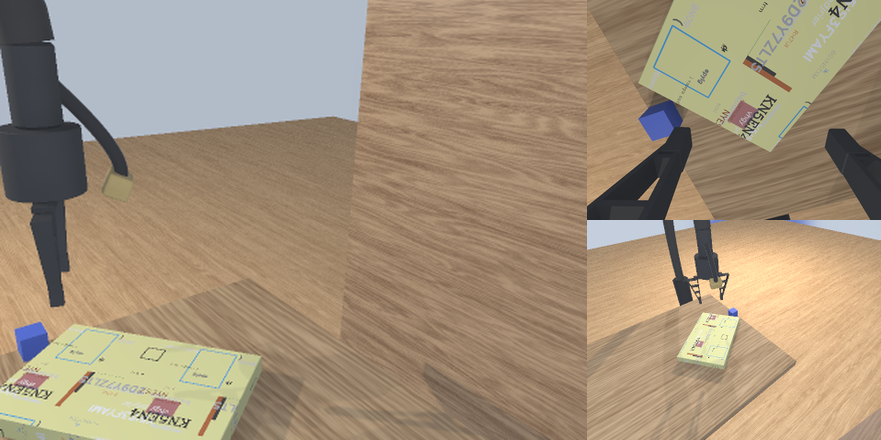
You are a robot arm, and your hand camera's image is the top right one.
The estimated depth of the box at (x=756, y=58) from the camera is 19.8 centimeters.
The estimated depth of pixel (x=775, y=22) from the camera is 18.4 centimeters.
The estimated depth of the cube at (x=661, y=120) from the camera is 22.0 centimeters.
The estimated depth of pixel (x=769, y=181) from the camera is 29.8 centimeters.
The estimated depth of pixel (x=823, y=91) from the camera is 23.8 centimeters.
The estimated depth of pixel (x=830, y=2) from the camera is 17.7 centimeters.
